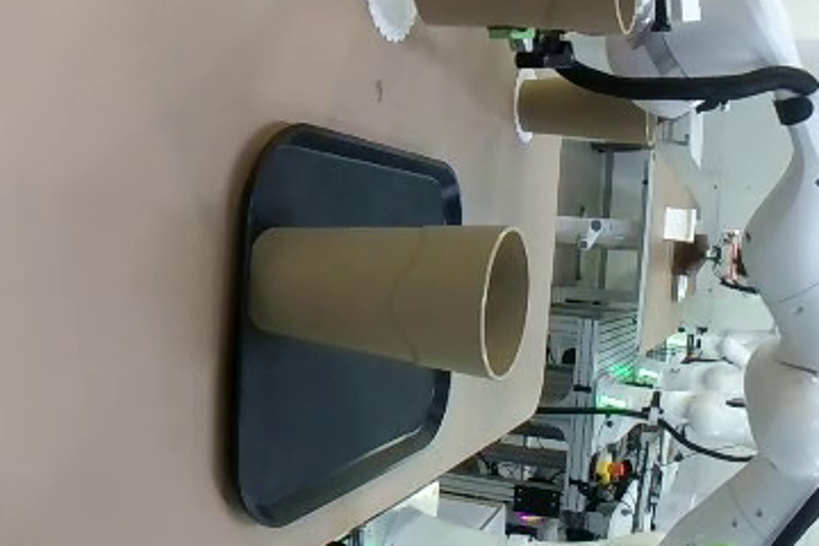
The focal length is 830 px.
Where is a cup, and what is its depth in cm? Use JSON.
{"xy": [435, 296], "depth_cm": 42.7}
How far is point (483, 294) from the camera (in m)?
0.418
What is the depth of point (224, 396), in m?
0.481
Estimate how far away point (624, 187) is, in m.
3.466
